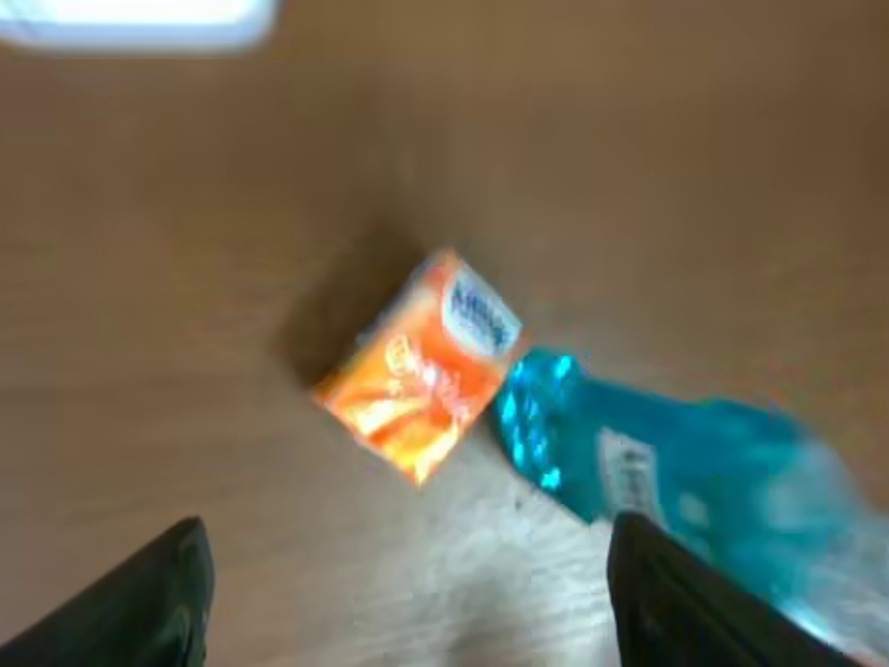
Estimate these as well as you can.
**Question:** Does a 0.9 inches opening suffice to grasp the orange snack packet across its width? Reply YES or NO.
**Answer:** NO

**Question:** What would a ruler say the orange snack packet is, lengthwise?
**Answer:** close to 3.0 inches

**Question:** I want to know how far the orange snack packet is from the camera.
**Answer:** Close to 8.7 inches.

